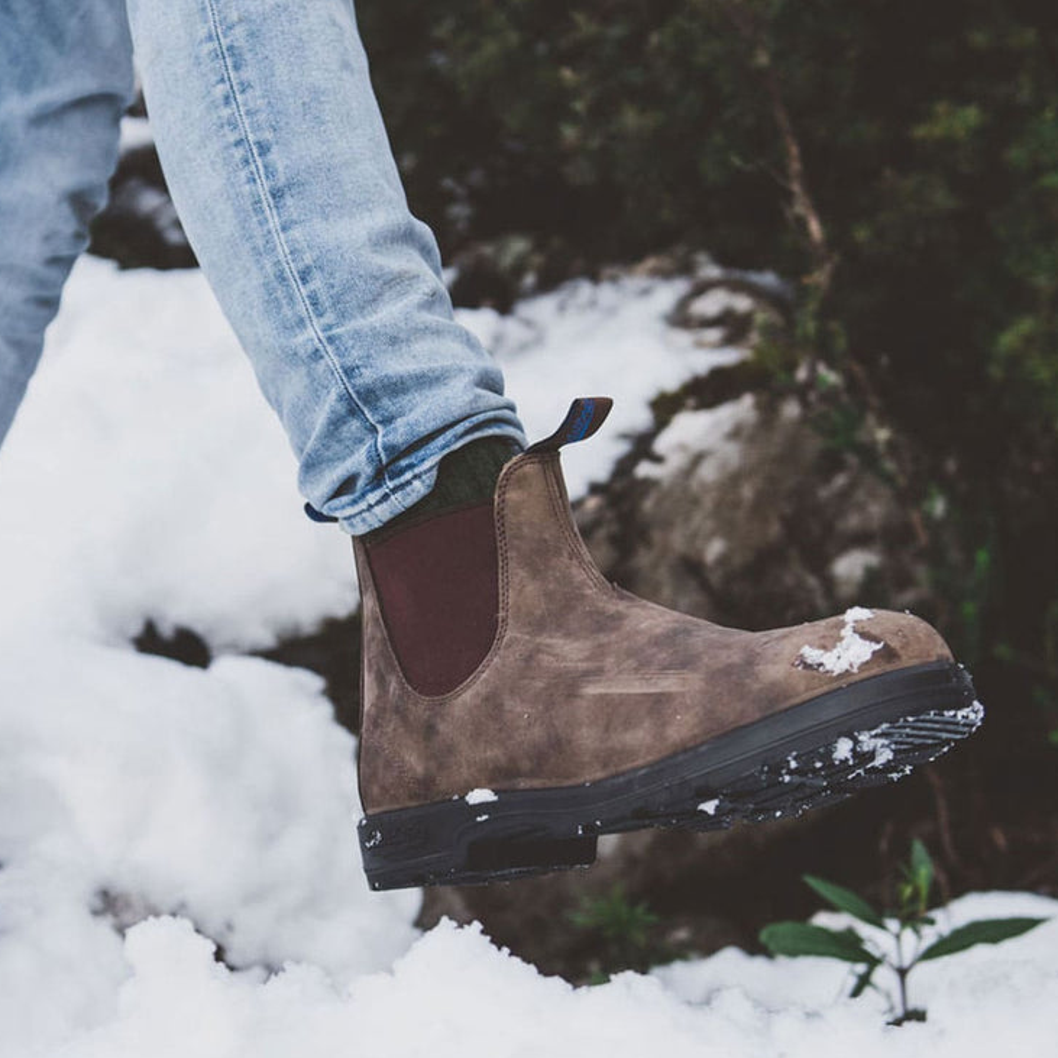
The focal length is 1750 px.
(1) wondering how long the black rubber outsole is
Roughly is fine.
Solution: 28 cm
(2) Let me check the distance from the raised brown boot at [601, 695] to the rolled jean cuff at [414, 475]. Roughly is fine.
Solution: 13 cm
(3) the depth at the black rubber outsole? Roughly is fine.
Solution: 76 cm
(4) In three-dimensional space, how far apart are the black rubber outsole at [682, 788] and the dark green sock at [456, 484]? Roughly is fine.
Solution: 17 cm
